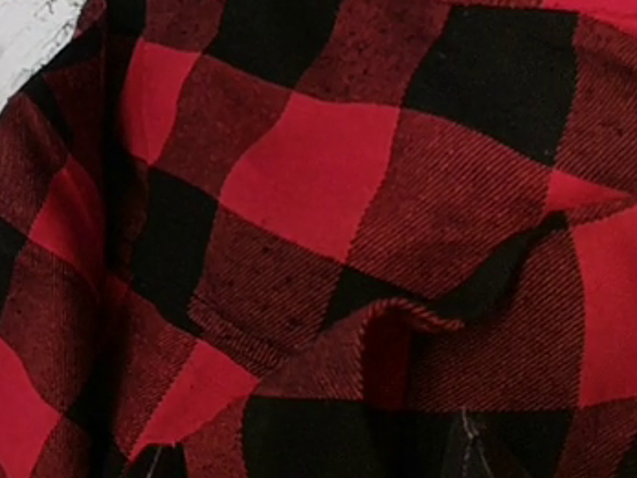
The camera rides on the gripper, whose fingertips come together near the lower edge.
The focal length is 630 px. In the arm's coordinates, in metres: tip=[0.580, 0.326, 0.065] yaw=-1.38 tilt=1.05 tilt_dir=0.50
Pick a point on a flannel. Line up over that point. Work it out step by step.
Flannel: pixel (391, 164)
Where the gripper would land: (346, 472)
Offset right in the picture ≈ 0.009 m
Offset up in the picture ≈ 0.069 m
Picture right, in the arm's axes = (cos(yaw), sin(yaw)) = (cos(-1.38), sin(-1.38)) = (0.190, -0.982)
Picture up, in the arm's axes = (-sin(yaw), cos(yaw)) = (0.982, 0.190)
Move = offset right · picture right + offset up · picture up = 0.009 · (0.190, -0.982) + 0.069 · (0.982, 0.190) = (0.069, 0.004) m
Target = tip + move = (0.580, 0.326) + (0.069, 0.004) = (0.649, 0.330) m
Length of the move = √(0.069² + 0.004²) = 0.069 m
Lined up already (within 0.02 m)? 0.069 ≥ 0.02, so no
